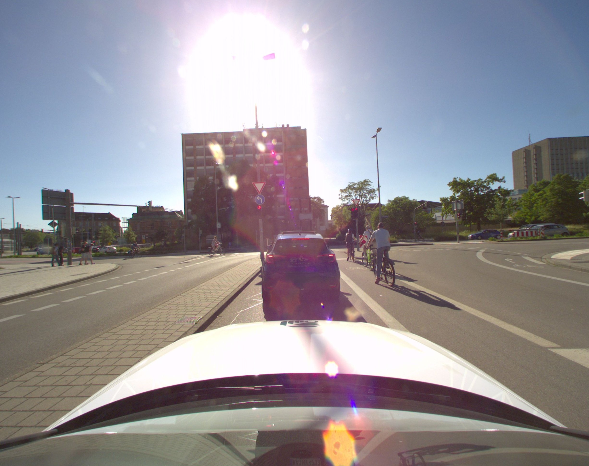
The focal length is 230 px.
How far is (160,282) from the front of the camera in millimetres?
8231

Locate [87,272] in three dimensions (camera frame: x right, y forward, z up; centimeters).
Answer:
(-1087, 1231, -207)

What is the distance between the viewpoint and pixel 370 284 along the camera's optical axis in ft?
22.4

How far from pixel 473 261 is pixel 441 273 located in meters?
3.99

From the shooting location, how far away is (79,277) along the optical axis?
34.9 feet

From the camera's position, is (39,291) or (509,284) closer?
(509,284)

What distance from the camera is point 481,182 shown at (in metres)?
45.7

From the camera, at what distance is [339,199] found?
68.1m

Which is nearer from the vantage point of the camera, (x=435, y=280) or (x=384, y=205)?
(x=435, y=280)

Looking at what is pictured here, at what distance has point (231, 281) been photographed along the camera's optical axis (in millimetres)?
7029

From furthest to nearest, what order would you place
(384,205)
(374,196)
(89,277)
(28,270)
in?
(374,196), (384,205), (28,270), (89,277)

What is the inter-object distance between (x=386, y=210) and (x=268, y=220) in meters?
25.4

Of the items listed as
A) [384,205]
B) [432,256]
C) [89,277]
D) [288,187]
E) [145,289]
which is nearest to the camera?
[145,289]

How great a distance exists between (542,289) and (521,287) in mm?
387

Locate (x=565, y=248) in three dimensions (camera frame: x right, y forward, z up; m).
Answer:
(15.11, 12.88, -0.87)

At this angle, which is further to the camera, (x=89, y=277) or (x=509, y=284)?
(x=89, y=277)

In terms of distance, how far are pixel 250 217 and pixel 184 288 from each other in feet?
152

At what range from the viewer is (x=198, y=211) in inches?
2020

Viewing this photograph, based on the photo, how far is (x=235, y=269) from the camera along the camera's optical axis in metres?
9.42

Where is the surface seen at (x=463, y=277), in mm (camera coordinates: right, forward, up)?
(5466, 7477, -1430)

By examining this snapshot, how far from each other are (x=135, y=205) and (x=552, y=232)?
4539 centimetres

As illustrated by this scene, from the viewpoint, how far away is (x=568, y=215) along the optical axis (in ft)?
149

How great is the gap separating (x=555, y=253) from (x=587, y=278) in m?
6.57
